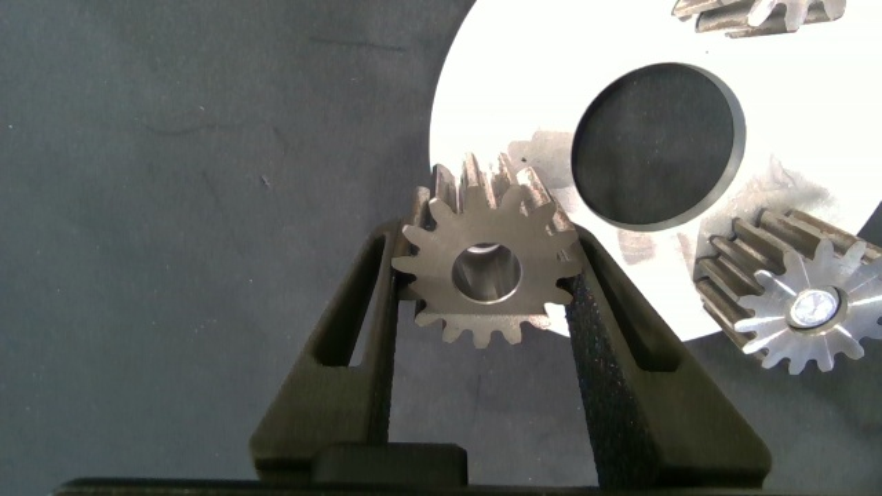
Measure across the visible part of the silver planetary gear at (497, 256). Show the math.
True span ~ 3.4 cm
Opposite edges: (414, 224), (557, 279)
Span in the image = sqrt((557 - 414)**2 + (279 - 224)**2) = 153 px
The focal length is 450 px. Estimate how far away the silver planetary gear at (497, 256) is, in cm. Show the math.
Distance from the camera = focal length * true span / span in the image = 450 * 3.4 / 153 = 10.0 cm
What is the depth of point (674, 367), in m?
0.077
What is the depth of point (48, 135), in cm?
15.4
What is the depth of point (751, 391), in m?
0.173
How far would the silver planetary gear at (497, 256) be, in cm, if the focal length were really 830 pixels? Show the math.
Distance from the camera = focal length * true span / span in the image = 830 * 3.4 / 153 = 18.4 cm
